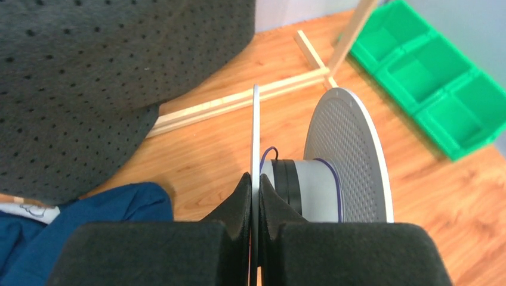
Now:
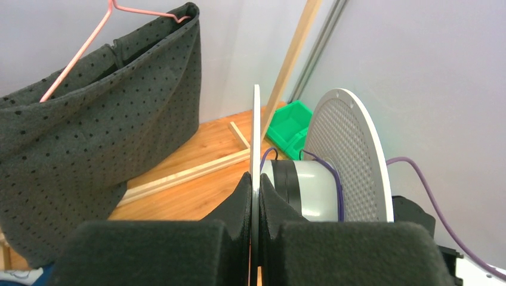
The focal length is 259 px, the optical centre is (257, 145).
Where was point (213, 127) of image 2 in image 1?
[274, 38]
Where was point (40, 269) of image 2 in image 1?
[57, 209]
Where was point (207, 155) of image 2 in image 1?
[264, 76]
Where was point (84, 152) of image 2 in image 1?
[28, 36]
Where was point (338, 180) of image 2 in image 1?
moved
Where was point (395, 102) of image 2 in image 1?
out of view
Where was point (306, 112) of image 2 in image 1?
[411, 17]
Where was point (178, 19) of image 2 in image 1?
out of view
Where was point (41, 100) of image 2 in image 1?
out of view
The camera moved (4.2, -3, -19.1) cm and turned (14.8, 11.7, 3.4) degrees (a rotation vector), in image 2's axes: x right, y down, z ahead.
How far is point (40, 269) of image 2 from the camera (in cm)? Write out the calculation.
Match in image 1: (57, 209)
Lens distortion: small
Corrected for the turn = (57, 209) rotated by (-14.8, -11.7, -3.4) degrees = (-74, 332)
Parallax in x = -74 - 40 = -114 px
Pixels from centre = -74 - 257 = -331 px
Depth = (focal length × move right - pixels from centre × move ahead) / parallax = (259 × 4.2 - (-331) × (-19.1)) / (-114) = (1087.8 - 6322.1) / (-114) = -5234.3 / (-114) = 45.9 cm
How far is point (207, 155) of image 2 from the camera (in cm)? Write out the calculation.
Match in image 1: (264, 76)
Lens distortion: small
Corrected for the turn = (264, 76) rotated by (-14.8, -11.7, -3.4) degrees = (209, 145)
Parallax in y = 145 - 155 = -10 px
Pixels from centre = 145 - 145 = 0 px
Depth = (focal length × move down - pixels from centre × move ahead) / parallax = (259 × (-3) - 0 × (-19.1)) / (-10) = (-777 - 0) / (-10) = -777 / (-10) = 77.7 cm
